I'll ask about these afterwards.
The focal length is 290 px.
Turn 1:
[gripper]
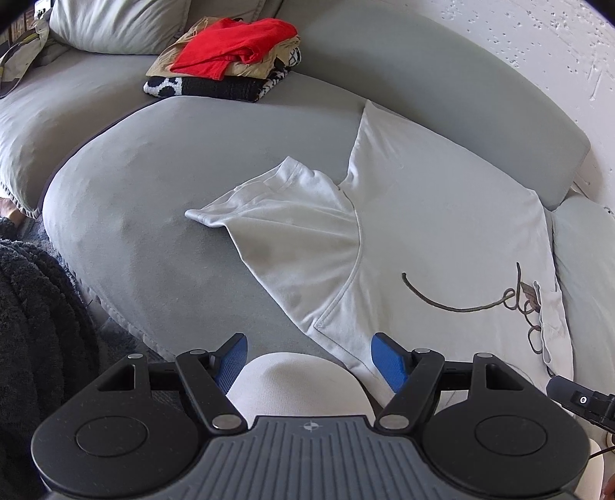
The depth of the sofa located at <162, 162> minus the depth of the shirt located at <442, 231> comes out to -6.3 centimeters.
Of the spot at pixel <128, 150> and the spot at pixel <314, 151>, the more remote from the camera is the spot at pixel <314, 151>.
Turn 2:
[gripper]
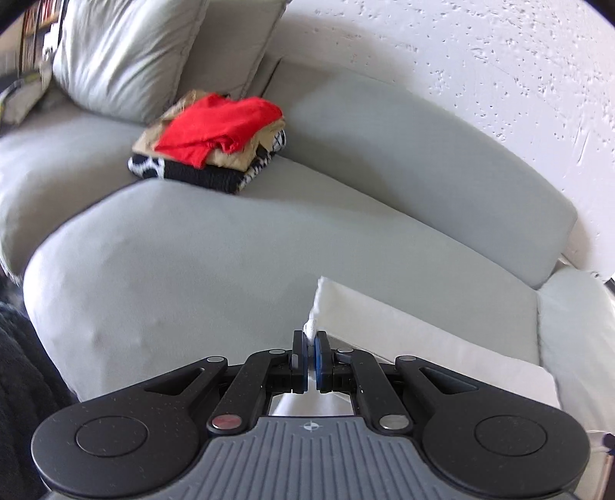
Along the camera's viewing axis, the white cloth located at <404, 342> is 32.8 centimeters out.
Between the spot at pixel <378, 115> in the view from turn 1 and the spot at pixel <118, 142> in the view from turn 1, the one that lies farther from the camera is the spot at pixel <378, 115> in the view from turn 1.
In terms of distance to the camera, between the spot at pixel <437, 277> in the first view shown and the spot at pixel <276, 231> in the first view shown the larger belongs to the spot at pixel <437, 277> in the first view shown.
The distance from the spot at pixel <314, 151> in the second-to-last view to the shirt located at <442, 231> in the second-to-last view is 20.3 centimeters.
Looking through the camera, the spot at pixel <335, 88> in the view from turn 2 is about 59.3 centimeters away.
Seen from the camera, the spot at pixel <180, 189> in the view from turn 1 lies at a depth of 26.2 centimeters.
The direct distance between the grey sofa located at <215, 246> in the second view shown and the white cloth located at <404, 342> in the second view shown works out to 26.8 centimeters.
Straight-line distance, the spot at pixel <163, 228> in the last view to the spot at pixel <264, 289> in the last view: 17.0 centimeters.
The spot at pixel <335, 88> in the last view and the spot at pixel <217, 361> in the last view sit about 69.2 centimeters from each other.
